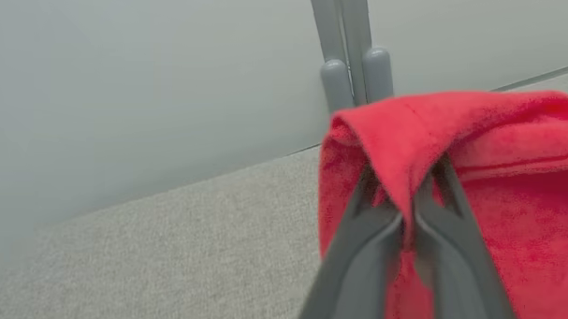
what depth is the spot at pixel (129, 130) at
Measure in mm. Answer: 676
In terms of distance to the camera, which is greater: the spot at pixel (212, 251) or the spot at pixel (506, 35)? Answer: spot at pixel (506, 35)
How far from the spot at pixel (235, 28) is the spot at pixel (212, 251), in mm? Answer: 349
The spot at pixel (181, 225) vs the spot at pixel (235, 28): is the first one nearer the camera? Write 1 for yes and 0 for no. Answer: 1
Checking: how far is the spot at pixel (157, 256) from my camera right now, in mm? Answer: 345
Is the spot at pixel (64, 107) less than 400 mm from the camera? Write 1 for yes and 0 for no. Answer: 0
Find the real distance, not the image one, between the spot at pixel (64, 107) and the spot at pixel (157, 256). Measure in mm. Answer: 363
